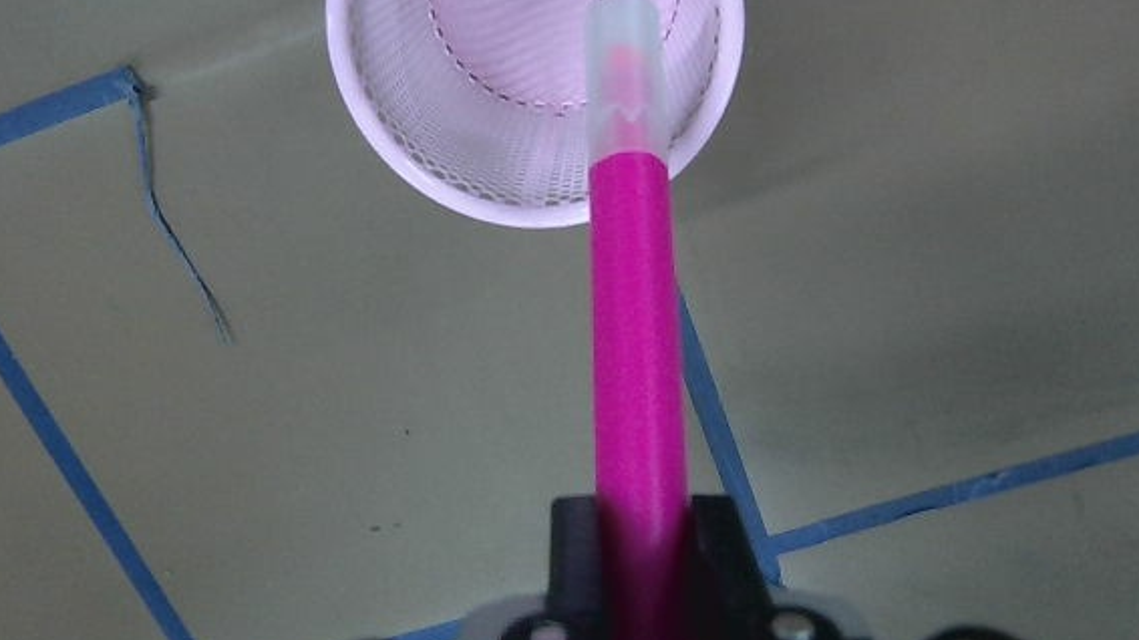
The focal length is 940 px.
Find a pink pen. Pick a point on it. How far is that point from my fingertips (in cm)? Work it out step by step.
Where the fingertips would meet: pixel (642, 554), depth: about 16.0 cm
Pink pen: pixel (642, 498), depth: about 14.8 cm
Forward = object depth - fingertip depth = 14.8 - 16.0 = -1.2 cm
Right of the fingertips: about -0.1 cm
Down from the fingertips: about -1.3 cm
Straight-line distance = sqrt(forward^2 + right^2 + down^2) = sqrt((-1.2)^2 + (-0.1)^2 + (-1.3)^2) = 1.8 cm
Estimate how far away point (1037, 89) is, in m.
0.30
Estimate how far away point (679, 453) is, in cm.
15.5
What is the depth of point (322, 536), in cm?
36.8
